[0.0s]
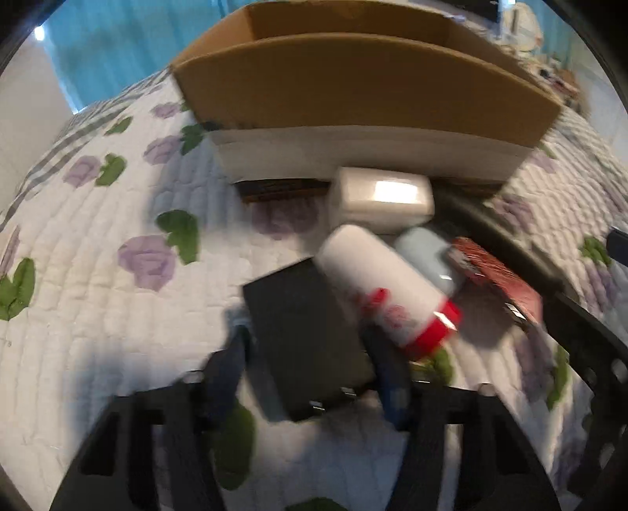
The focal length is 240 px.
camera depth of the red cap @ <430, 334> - 90 mm
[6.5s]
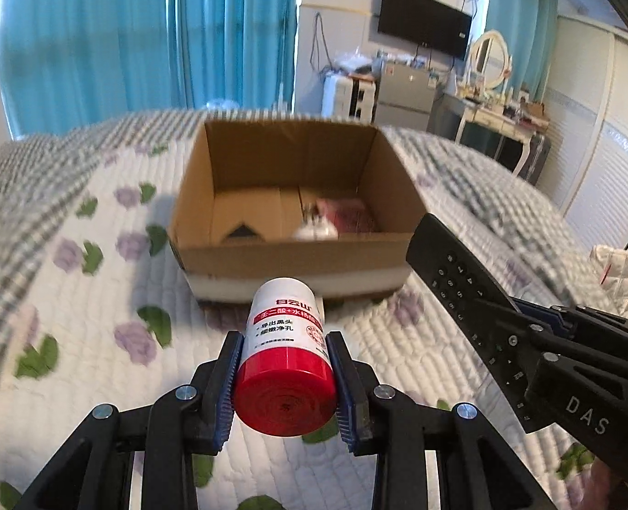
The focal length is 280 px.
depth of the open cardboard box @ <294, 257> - 206 mm
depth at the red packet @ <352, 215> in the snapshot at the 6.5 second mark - 347 mm
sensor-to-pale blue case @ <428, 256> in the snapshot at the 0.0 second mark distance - 121 mm
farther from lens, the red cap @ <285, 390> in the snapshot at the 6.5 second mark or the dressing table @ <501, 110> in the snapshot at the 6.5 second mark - The dressing table
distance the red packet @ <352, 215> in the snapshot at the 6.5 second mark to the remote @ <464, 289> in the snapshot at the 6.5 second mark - 214 mm
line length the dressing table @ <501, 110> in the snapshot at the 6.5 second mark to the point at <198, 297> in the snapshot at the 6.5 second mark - 2358 mm
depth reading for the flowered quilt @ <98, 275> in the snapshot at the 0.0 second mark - 96 mm
